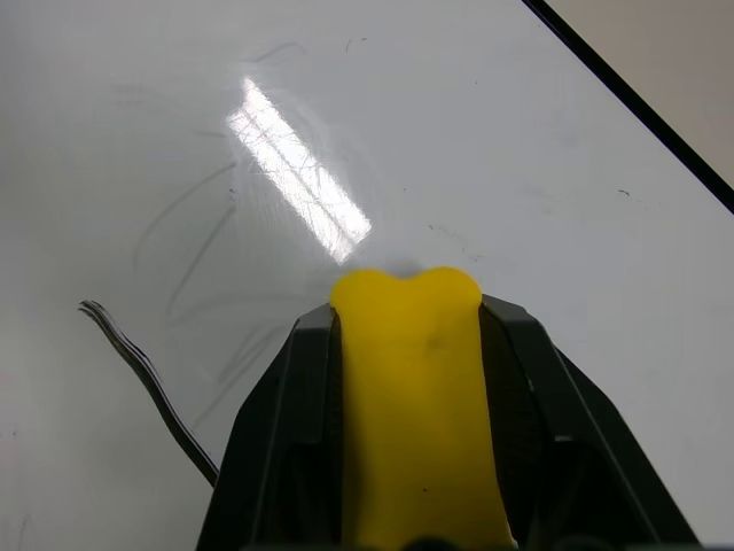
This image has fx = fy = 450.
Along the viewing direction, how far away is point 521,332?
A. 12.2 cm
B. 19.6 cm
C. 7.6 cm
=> C
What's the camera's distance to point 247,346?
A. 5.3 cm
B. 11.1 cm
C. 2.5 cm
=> B
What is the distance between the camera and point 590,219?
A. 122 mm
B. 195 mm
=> A
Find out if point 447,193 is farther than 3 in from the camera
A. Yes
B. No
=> A
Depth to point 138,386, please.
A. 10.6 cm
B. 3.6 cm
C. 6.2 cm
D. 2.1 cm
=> A
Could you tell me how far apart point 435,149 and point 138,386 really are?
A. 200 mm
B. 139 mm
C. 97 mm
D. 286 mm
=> C
